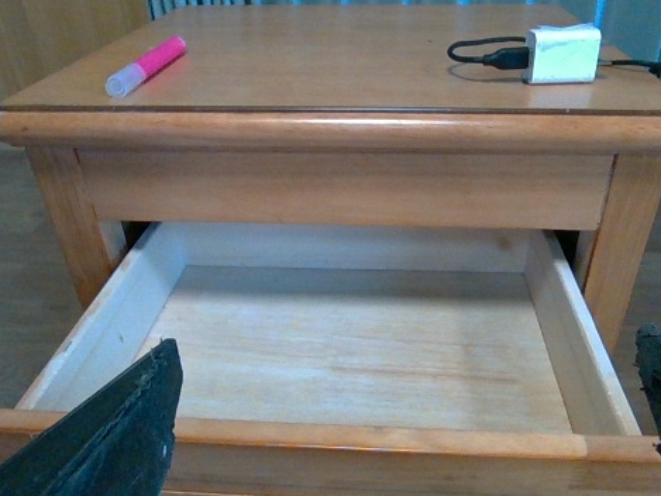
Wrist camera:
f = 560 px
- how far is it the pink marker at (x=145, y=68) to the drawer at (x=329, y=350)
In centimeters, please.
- Roughly 26.2 cm
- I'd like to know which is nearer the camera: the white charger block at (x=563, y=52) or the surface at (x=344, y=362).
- The white charger block at (x=563, y=52)
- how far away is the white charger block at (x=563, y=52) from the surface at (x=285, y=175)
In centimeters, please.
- Roughly 21.0 cm
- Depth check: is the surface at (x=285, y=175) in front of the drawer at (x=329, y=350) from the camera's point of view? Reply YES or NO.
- YES
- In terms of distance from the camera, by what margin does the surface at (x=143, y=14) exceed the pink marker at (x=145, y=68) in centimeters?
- Roughly 96.7 cm
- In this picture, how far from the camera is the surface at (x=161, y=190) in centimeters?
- Roughly 41.2 cm
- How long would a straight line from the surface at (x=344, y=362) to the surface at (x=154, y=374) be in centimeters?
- Roughly 36.6 cm
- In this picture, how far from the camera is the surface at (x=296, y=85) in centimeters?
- Roughly 40.5 cm
